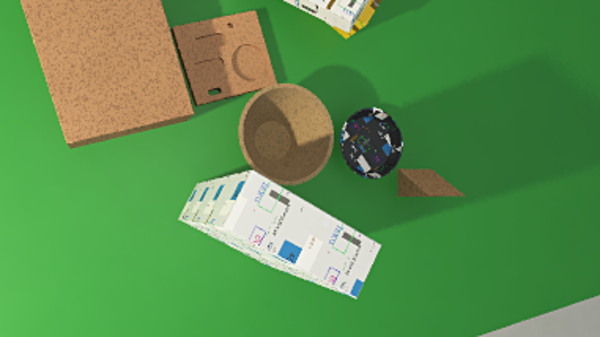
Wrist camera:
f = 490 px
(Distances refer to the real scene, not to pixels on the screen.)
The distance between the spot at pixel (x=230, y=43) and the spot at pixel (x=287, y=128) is 121 mm.
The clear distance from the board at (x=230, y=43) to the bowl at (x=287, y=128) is 24 mm.
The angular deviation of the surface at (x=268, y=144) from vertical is 90°.
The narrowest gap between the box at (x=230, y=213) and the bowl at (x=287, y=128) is 35 mm.
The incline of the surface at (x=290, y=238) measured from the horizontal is 0°.
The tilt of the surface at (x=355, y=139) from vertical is 90°.
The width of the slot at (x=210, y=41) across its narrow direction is 16 mm.
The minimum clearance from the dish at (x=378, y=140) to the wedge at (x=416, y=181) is 16 mm.
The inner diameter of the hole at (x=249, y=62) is 44 mm.
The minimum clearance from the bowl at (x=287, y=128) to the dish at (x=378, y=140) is 41 mm.
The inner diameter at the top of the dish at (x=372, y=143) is 88 mm.
